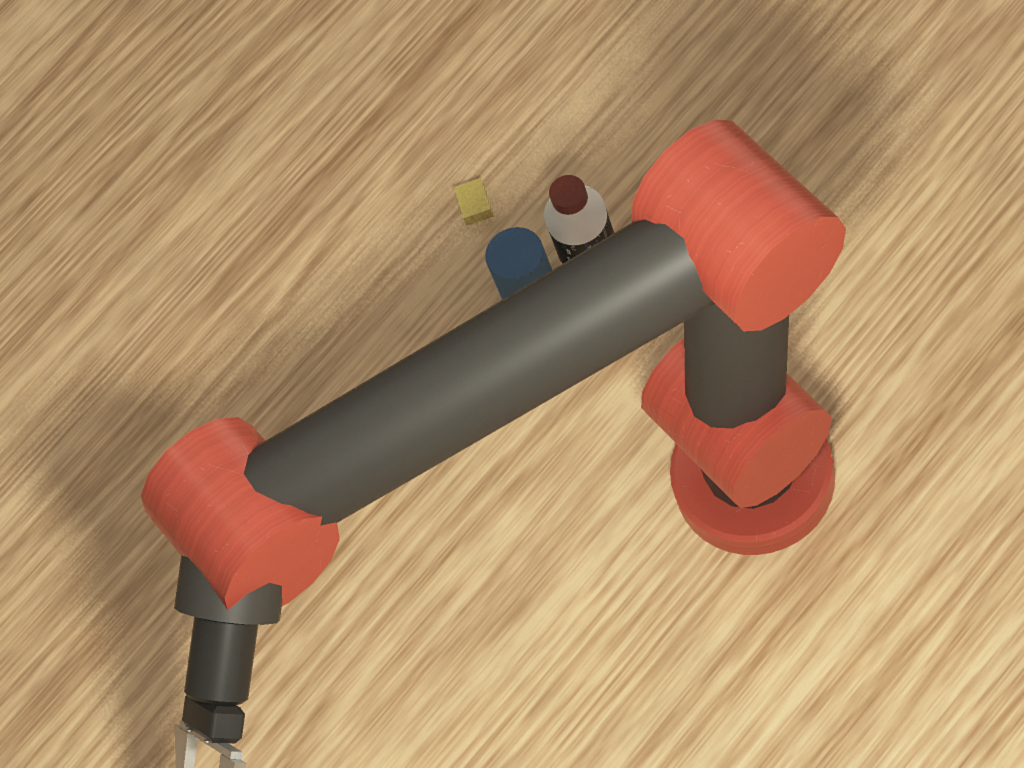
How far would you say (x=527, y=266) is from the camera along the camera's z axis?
2.003 m

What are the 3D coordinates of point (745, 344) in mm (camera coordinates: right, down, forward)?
(162, -27, 1704)

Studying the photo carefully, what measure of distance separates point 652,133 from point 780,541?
0.410m

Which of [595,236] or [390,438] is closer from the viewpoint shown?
[390,438]

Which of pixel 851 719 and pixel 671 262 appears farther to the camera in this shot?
pixel 851 719

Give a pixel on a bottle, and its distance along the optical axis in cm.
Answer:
[575,217], 200.0 cm

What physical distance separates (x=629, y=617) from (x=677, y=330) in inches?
10.04

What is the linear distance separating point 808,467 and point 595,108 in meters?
0.414

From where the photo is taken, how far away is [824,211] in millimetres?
1605

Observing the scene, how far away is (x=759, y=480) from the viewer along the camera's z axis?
182.9 centimetres

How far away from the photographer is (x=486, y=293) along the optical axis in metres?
2.095

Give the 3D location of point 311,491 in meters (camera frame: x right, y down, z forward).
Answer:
(-0.139, 0.074, 1.696)

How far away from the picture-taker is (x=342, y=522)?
2.028 m

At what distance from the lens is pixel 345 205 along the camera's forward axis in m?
2.162

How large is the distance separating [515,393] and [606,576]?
1.121ft

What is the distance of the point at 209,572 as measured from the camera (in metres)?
1.705

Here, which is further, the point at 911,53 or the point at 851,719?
the point at 911,53

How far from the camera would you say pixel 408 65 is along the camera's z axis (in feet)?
7.263
